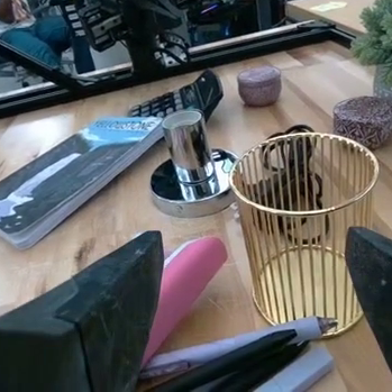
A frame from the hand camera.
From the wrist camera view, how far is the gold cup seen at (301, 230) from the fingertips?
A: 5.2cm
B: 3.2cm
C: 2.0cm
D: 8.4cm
D: 8.4cm
